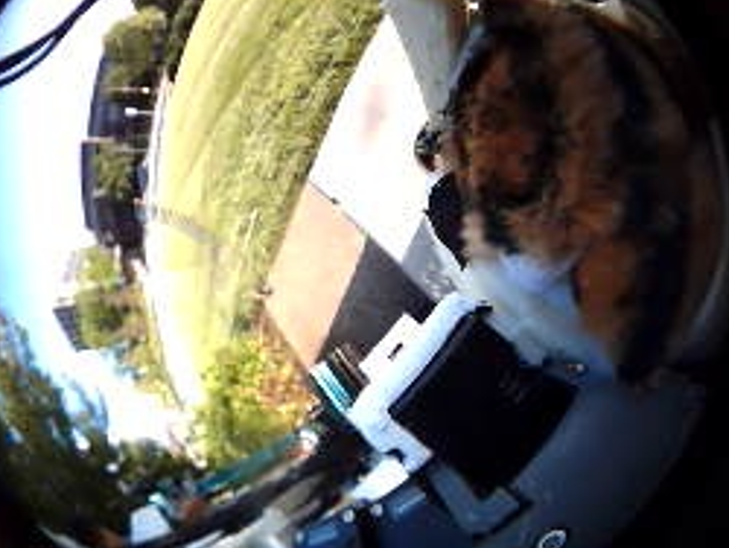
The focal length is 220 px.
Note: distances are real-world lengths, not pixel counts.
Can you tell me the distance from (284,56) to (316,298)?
2.067m

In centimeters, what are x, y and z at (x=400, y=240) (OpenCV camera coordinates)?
(8.7, -7.7, 51.7)

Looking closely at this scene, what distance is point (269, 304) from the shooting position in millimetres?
2008

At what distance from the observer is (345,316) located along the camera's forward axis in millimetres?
1431

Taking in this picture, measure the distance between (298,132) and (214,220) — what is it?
212.6 cm

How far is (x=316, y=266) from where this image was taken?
4.927 feet

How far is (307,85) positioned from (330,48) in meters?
0.321

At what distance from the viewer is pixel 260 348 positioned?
198.4 cm

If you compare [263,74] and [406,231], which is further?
[263,74]

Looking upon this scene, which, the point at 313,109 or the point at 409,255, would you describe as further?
the point at 313,109

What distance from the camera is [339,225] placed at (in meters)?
1.305

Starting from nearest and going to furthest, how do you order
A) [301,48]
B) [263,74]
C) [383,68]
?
1. [383,68]
2. [301,48]
3. [263,74]

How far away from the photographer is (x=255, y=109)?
159.6 cm

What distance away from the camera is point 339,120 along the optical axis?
52.4cm

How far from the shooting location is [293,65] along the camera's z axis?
1204 mm

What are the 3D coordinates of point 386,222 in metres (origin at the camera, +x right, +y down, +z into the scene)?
(0.055, -0.122, 0.528)

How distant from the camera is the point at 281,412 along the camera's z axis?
1.634m

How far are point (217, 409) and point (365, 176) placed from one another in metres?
2.143

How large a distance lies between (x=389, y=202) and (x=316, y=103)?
1.217 meters

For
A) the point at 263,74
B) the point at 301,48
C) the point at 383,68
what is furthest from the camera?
the point at 263,74

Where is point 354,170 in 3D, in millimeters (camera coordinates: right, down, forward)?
(-22, -270, 541)

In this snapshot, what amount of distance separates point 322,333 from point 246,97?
97.98 inches

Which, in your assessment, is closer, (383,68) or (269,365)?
(383,68)
